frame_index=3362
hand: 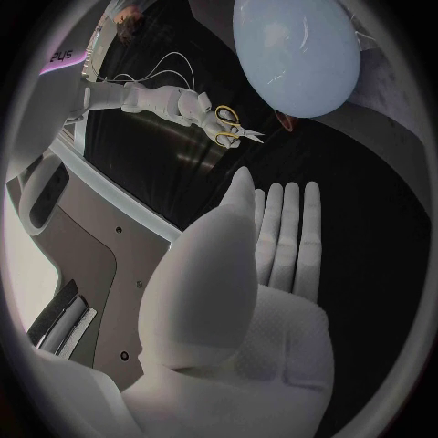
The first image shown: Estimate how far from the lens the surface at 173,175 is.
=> 1.36m
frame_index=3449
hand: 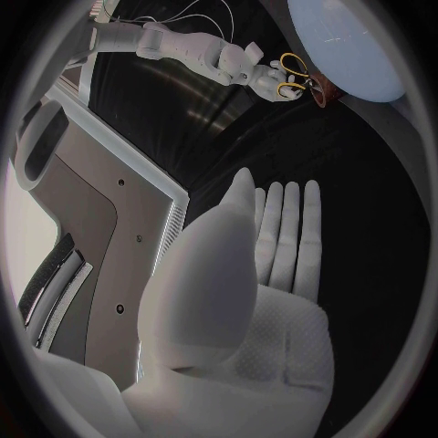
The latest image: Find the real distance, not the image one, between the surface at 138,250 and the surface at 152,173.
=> 0.82m
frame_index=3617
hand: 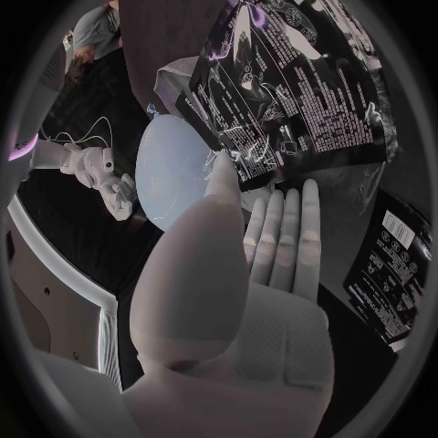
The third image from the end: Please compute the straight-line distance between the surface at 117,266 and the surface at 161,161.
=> 1.10m
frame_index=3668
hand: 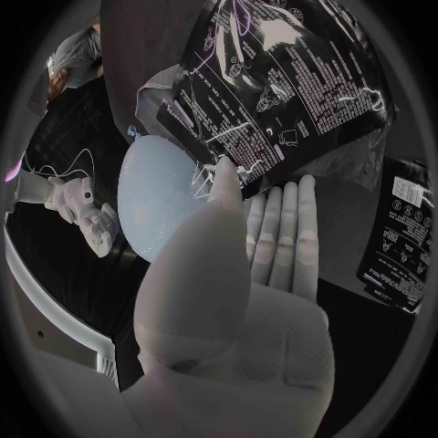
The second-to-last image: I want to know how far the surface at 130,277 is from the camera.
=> 1.18m
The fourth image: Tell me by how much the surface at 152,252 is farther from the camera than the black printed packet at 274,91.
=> 0.11m
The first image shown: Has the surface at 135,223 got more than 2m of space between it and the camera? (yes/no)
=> no
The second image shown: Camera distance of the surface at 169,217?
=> 1.52m
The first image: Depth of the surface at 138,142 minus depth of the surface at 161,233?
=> -0.42m
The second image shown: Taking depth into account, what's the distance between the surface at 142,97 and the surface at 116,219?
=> 1.13m
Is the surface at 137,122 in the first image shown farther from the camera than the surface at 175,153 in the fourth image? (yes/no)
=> yes
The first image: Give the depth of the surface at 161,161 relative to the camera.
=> 1.27m
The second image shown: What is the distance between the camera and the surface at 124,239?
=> 1.10m
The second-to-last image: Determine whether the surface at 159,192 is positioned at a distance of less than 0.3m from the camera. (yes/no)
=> yes
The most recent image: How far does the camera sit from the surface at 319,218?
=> 0.12m
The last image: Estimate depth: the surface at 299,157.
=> 0.08m
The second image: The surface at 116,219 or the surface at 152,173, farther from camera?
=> the surface at 152,173
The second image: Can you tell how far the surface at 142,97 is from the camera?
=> 0.94m
